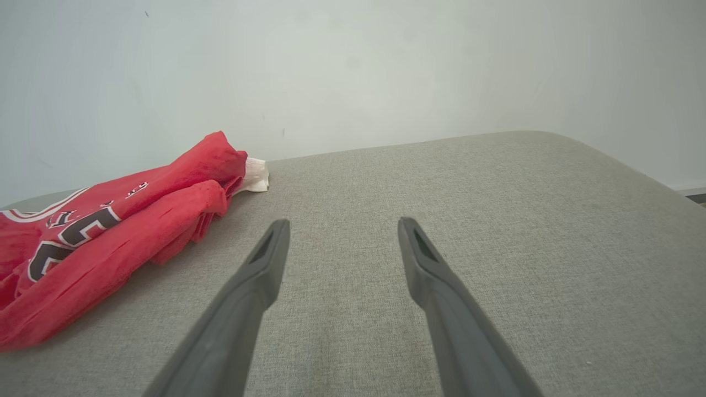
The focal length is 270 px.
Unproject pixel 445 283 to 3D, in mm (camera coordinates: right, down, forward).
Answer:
(27, 19, 79)

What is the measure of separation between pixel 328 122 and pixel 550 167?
1.362 ft

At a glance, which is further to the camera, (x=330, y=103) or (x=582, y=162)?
(x=330, y=103)

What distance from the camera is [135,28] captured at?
476 mm

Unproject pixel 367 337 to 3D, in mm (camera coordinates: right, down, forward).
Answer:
(8, 76, 173)

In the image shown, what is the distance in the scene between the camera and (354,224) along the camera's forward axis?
10.23 inches

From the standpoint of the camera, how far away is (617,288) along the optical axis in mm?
178

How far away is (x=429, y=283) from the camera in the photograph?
3.19 inches

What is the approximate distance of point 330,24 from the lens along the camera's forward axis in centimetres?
48.2

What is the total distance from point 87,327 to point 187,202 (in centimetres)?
12.3

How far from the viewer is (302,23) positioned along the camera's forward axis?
48.1 cm

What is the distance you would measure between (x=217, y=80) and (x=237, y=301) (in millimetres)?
595

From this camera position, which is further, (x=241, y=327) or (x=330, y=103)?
(x=330, y=103)

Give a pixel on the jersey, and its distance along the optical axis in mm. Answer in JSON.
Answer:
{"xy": [110, 231], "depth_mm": 217}

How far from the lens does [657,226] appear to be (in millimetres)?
219

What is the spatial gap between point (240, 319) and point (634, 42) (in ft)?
2.648

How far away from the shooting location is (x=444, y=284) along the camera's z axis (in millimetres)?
79

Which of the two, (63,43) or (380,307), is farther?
(63,43)
